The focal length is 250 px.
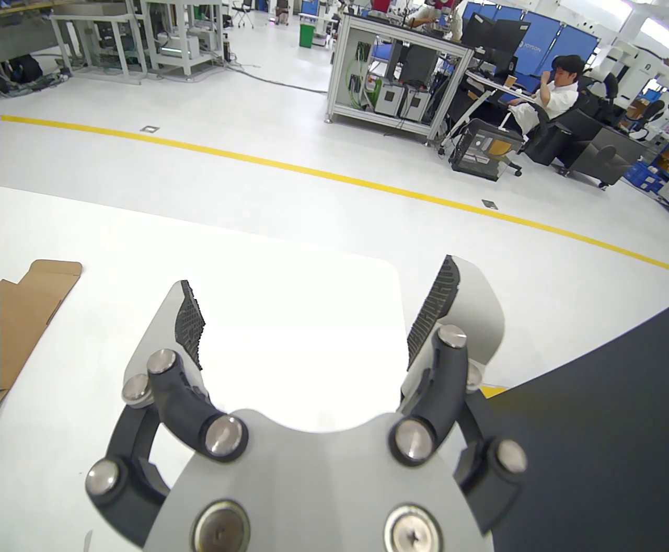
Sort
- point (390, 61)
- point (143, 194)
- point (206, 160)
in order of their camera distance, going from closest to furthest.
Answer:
point (143, 194)
point (206, 160)
point (390, 61)

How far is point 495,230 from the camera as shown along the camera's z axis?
1773 mm

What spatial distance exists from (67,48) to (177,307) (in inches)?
201.73

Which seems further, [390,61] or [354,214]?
[390,61]

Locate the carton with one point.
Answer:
(31, 307)

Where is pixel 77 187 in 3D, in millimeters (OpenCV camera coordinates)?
(-1451, -491, 1453)

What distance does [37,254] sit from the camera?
36.1 cm

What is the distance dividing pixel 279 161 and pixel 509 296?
180.4cm

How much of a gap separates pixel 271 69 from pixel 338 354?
4666 millimetres

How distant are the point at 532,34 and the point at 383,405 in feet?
23.010

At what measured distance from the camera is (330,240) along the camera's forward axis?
56.62 inches

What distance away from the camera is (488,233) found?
5.680 feet

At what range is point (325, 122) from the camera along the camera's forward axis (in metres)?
2.629

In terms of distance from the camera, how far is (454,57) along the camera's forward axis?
90.64 inches

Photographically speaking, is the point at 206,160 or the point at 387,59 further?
the point at 387,59

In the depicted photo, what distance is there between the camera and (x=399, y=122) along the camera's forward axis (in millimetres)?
2490

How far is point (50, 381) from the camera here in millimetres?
260

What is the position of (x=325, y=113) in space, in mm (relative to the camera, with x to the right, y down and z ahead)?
(60, -1747, 2777)
